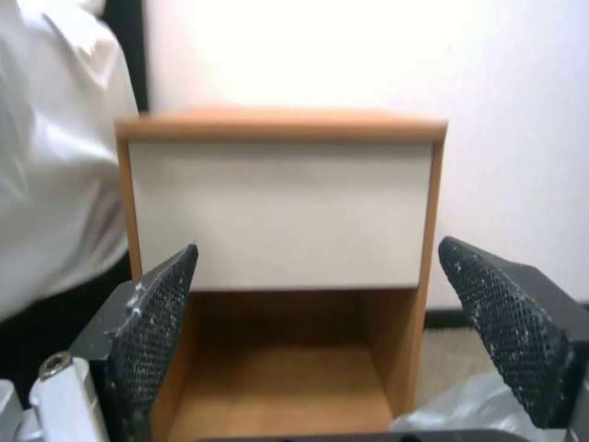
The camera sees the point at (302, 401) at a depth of five hundred forty-three millimetres.
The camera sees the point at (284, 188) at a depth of three hundred seventy-one millimetres.
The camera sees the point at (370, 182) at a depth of three hundred seventy-three millimetres.
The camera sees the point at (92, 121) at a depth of three hundred ninety-one millimetres.
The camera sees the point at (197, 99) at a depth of six hundred thirty-nine millimetres.
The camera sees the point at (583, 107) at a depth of six hundred sixty-eight millimetres.
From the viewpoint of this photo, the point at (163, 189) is three hundred sixty-two millimetres away.
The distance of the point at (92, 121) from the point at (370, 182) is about three hundred seventy millimetres.
